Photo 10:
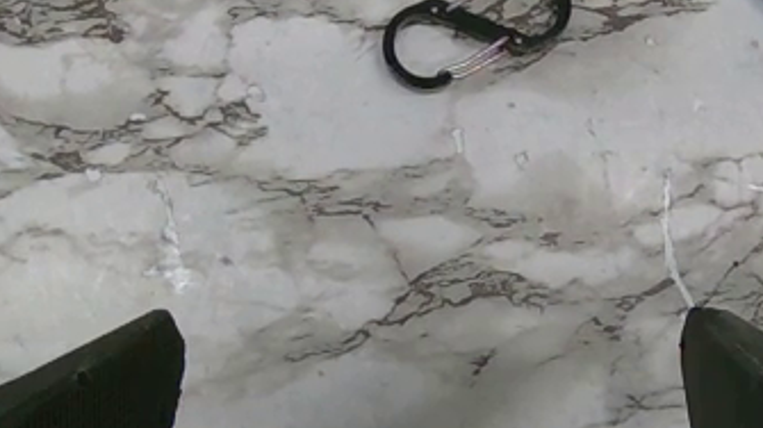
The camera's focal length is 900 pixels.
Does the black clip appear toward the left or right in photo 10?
right
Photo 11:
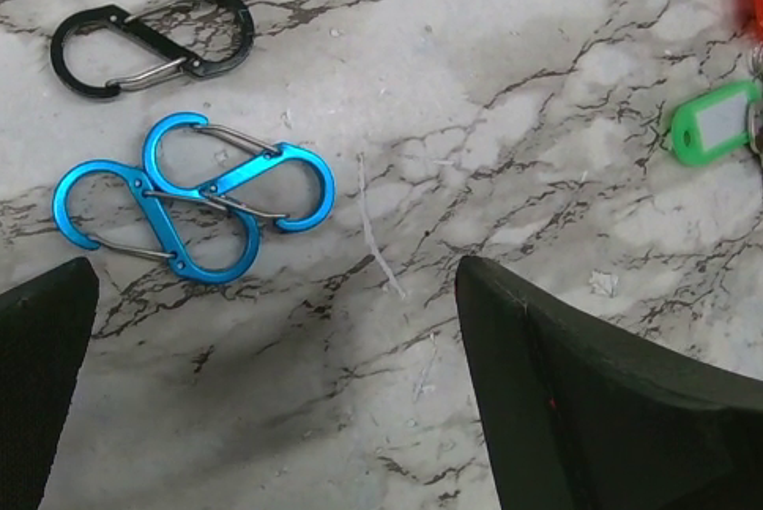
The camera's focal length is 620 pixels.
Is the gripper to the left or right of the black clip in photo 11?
right
